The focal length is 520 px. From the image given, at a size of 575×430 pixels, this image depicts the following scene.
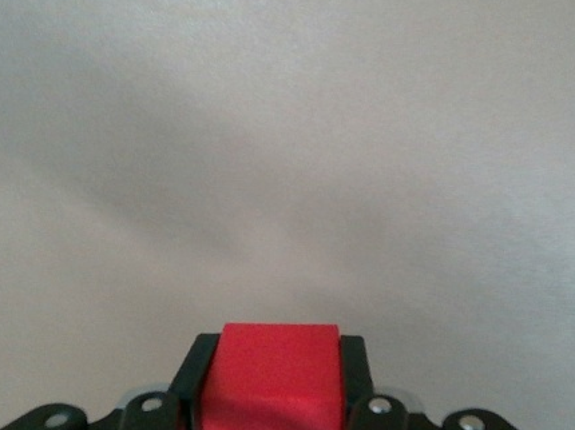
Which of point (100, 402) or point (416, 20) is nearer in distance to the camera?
point (416, 20)

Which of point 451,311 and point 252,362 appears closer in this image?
point 252,362

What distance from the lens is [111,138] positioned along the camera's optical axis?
231 millimetres

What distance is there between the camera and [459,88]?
0.700 feet

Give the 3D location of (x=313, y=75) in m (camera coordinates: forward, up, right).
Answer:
(0.217, 0.059, 0.011)

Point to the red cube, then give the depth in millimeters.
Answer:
(274,406), 130 millimeters

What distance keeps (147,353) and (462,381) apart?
5.88 inches

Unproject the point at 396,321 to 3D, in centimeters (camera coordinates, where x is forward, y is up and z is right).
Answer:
(23.9, -4.9, 5.0)

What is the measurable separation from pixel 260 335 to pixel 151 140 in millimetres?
116

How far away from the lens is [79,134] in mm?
232

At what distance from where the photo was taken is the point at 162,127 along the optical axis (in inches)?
8.97

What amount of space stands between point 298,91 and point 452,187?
79 mm

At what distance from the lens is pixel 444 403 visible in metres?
0.25

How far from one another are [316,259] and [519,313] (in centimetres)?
9.6

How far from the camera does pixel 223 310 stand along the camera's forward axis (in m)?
0.24

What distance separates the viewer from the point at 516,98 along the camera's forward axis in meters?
0.21

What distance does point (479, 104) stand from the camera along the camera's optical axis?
0.703ft

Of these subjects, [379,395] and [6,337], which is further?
[6,337]
